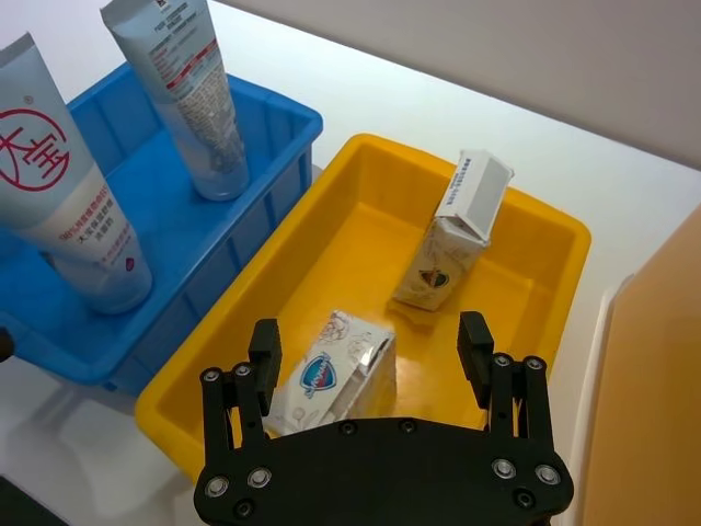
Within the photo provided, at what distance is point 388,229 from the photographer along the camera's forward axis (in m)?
0.355

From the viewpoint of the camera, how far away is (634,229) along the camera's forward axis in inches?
14.69

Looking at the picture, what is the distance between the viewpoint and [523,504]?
98mm

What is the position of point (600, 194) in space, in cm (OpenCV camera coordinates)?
(22.8, -6.3, 39.2)

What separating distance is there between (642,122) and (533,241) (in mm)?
236

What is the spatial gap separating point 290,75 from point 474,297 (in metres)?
0.314

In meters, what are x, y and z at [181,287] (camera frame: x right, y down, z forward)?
(-0.098, 0.014, 0.247)

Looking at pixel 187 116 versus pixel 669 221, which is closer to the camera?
pixel 187 116

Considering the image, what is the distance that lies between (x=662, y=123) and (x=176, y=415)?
48.9 centimetres

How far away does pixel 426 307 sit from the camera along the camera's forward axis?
310mm

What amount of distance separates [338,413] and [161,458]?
0.493 feet

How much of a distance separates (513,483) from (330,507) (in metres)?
0.044

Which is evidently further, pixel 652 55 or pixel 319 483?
pixel 652 55

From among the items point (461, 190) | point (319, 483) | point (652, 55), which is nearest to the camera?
point (319, 483)

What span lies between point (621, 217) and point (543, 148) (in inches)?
3.85

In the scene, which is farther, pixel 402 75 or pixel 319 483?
pixel 402 75

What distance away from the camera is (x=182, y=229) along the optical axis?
0.353 m

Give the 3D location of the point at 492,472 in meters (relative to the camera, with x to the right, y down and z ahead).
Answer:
(0.034, 0.052, 0.105)

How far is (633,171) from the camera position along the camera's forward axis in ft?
1.337

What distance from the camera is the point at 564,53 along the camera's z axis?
1.328 ft

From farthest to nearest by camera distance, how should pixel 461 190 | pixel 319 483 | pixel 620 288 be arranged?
pixel 620 288 > pixel 461 190 > pixel 319 483

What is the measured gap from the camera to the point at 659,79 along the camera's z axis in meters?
0.386

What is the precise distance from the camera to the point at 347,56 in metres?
0.484
